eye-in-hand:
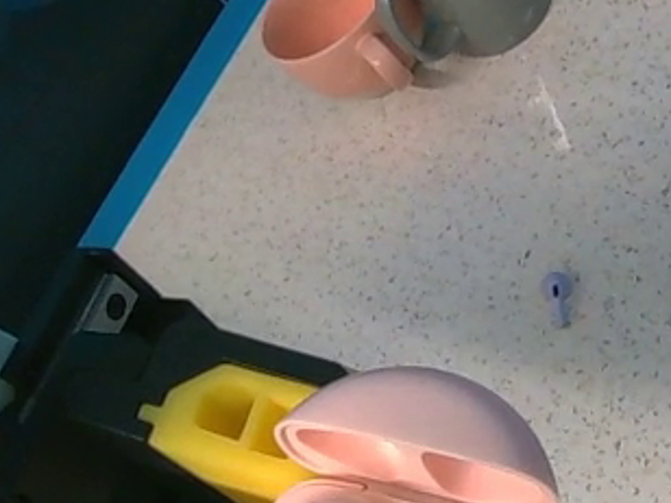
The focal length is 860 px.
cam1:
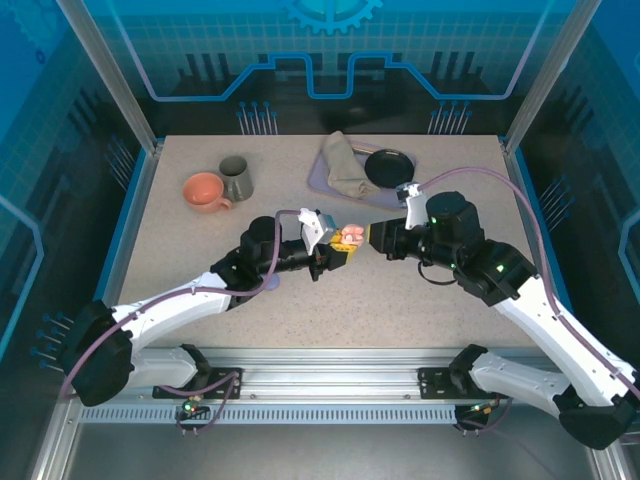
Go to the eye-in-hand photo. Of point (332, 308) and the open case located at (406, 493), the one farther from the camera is point (332, 308).
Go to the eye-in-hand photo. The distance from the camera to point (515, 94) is 56.1 cm.
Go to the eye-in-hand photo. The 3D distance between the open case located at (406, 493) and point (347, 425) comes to 1.7 cm.
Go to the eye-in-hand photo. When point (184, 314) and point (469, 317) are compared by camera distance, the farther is point (469, 317).
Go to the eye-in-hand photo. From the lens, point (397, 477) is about 13.5 cm away.
